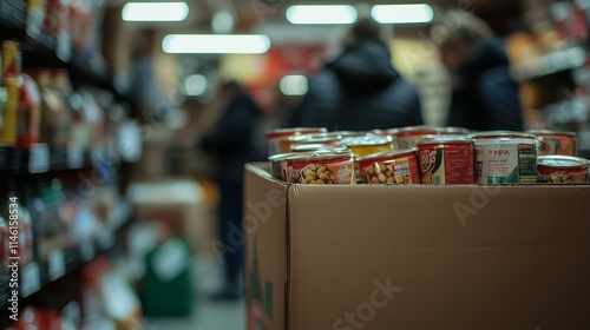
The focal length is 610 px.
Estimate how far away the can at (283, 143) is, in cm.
156.2
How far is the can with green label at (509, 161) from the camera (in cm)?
115.7
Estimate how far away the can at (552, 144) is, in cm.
145.8
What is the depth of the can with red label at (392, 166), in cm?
116.6
